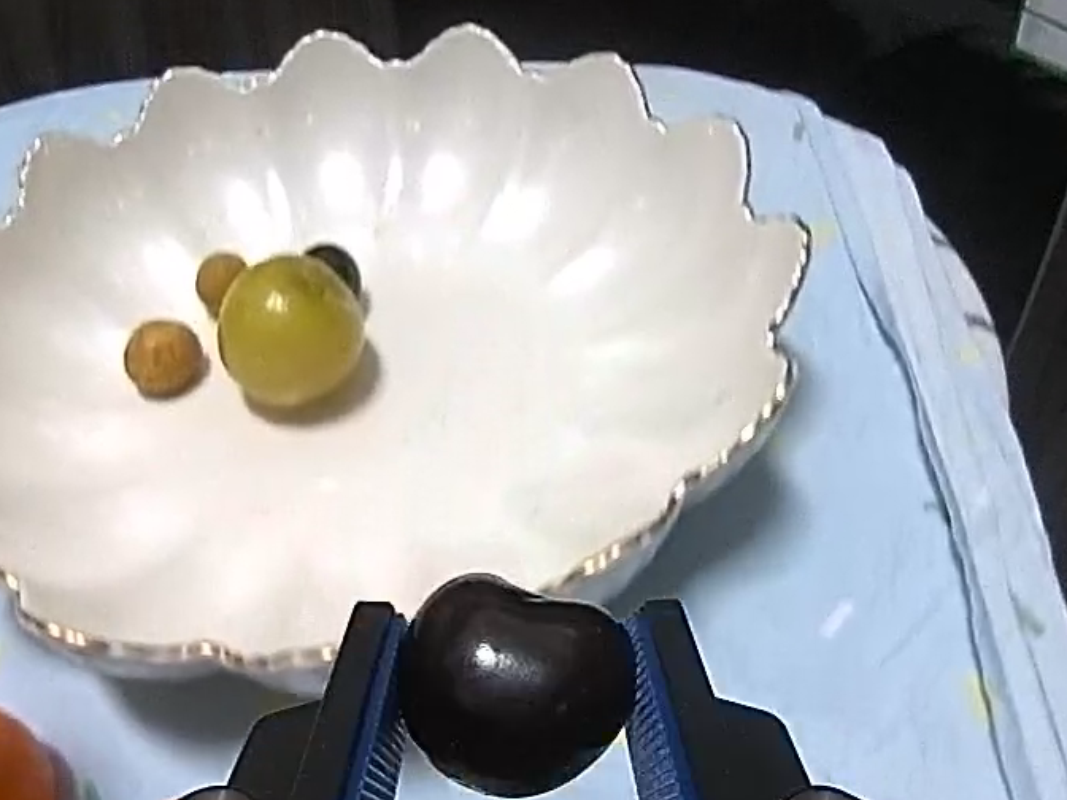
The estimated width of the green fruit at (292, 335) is 45 millimeters.
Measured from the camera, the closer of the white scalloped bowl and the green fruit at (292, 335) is the green fruit.
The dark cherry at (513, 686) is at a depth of 106 millimeters.
